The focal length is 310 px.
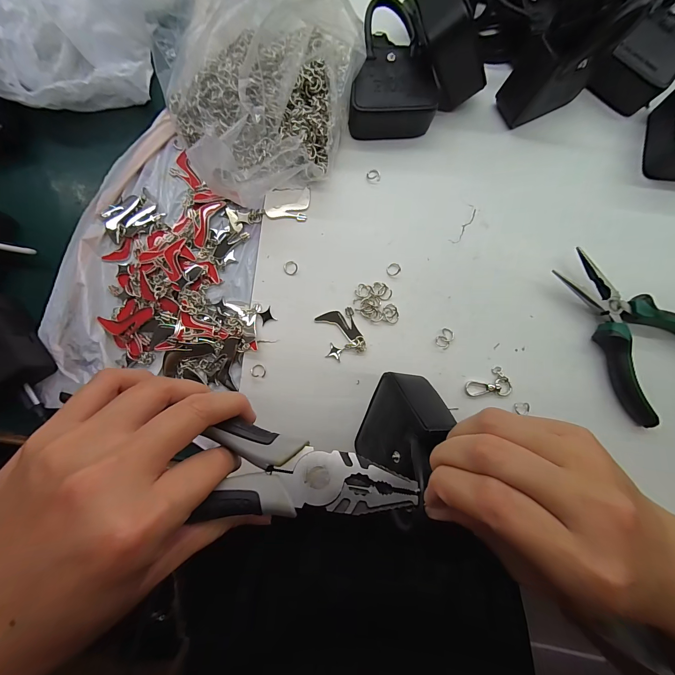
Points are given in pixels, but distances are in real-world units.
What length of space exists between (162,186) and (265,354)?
0.18 metres

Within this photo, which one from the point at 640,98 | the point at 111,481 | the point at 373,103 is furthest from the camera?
the point at 640,98

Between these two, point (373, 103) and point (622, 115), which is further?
point (622, 115)

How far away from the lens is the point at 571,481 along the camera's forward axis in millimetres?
122

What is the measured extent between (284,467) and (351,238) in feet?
0.68

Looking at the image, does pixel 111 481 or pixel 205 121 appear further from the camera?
pixel 205 121

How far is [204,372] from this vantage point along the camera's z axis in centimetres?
26.4

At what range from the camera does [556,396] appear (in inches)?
10.68

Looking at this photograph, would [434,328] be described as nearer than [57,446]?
No

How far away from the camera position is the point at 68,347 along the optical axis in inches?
10.34

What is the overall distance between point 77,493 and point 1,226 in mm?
295

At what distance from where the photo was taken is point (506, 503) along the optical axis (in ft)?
0.39

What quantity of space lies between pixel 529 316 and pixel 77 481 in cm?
32.5

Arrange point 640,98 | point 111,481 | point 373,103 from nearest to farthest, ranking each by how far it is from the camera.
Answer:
1. point 111,481
2. point 373,103
3. point 640,98

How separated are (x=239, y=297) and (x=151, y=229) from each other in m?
0.10

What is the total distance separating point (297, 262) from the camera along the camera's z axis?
27.6 centimetres

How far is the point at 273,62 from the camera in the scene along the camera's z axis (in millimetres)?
268

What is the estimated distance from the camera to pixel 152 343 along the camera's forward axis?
26.4cm

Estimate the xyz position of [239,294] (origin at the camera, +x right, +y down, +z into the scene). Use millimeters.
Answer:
(-88, -39, 274)

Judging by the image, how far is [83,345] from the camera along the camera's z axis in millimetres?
251

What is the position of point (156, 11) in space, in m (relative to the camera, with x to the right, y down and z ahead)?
(-0.163, -0.294, 0.275)

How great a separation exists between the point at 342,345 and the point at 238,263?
4.73 inches

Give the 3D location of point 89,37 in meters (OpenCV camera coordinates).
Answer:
(-0.208, -0.252, 0.257)
